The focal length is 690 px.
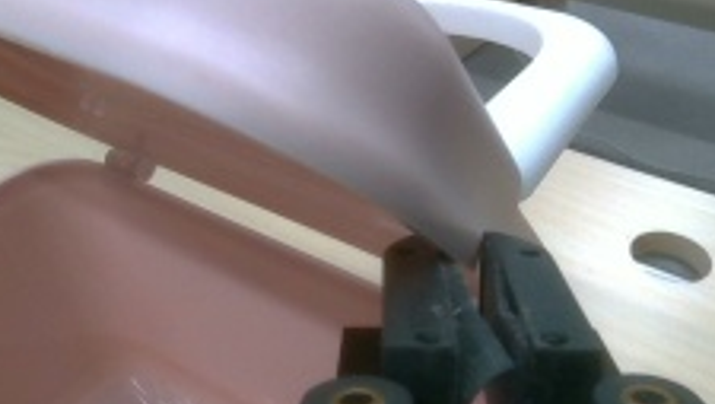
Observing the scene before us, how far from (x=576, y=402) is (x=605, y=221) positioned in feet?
1.34

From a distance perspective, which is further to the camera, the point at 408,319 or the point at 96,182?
the point at 96,182

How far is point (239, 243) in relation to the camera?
0.880ft

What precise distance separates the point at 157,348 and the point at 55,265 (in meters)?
0.07

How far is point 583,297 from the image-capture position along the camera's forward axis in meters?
0.39

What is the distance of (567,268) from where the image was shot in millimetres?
415

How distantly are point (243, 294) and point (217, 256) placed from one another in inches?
0.75

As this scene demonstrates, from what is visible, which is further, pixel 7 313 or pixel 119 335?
pixel 119 335

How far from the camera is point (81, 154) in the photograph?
0.52 metres

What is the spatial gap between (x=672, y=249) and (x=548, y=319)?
1.343 ft

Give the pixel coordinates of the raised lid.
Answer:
(201, 4)

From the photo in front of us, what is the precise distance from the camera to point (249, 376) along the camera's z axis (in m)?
0.32

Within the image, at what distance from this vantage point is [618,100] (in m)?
1.86

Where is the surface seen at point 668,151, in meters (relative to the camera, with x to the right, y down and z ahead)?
(0.766, -0.125, 1.662)

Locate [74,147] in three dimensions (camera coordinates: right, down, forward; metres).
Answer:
(-0.209, -0.039, 0.527)

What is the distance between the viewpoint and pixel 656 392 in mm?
66

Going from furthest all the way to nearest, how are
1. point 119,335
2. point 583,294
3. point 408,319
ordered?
point 583,294 → point 119,335 → point 408,319

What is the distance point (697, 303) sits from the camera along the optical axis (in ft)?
1.27
